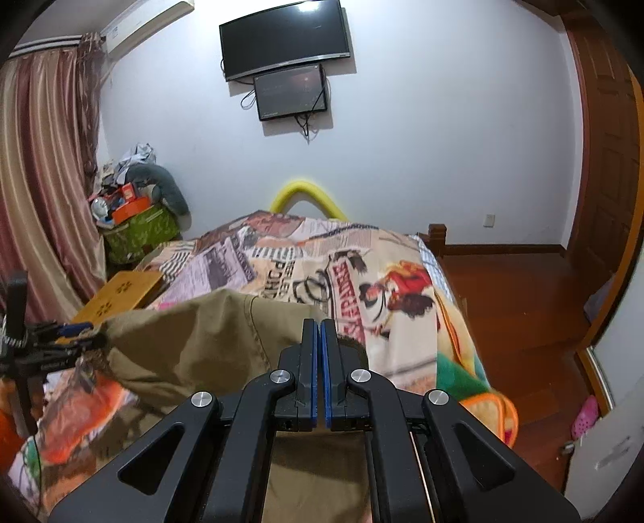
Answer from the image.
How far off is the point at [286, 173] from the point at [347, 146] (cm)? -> 40.2 cm
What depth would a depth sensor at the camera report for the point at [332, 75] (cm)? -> 106.8 cm
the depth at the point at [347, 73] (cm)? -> 105.1 cm
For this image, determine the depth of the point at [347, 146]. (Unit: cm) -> 129.1 cm
